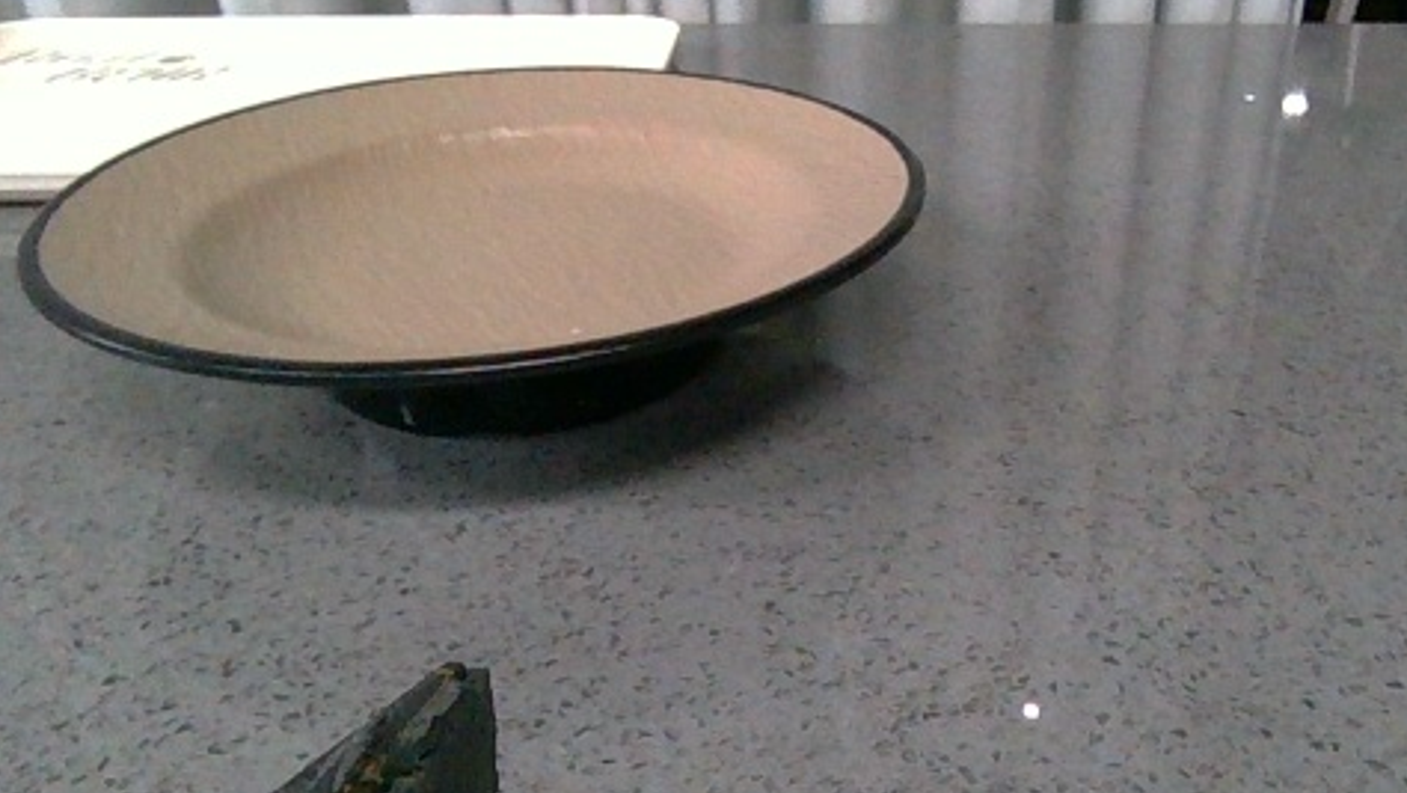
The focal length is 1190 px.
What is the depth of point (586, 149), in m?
0.394
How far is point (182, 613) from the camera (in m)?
0.234
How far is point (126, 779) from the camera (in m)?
0.196
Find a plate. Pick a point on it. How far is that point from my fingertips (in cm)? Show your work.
Where the fingertips would meet: pixel (945, 701), depth ≈ 10.0 cm
Plate: pixel (420, 242), depth ≈ 35.7 cm
Forward = object depth − fingertip depth = 35.7 − 10.0 = 25.7 cm
Right of the fingertips ≈ -13.9 cm
Down from the fingertips ≈ -8.1 cm
Total distance = √(forward² + right² + down²) = √(25.7² + (-13.9)² + (-8.1)²) = 30.3 cm
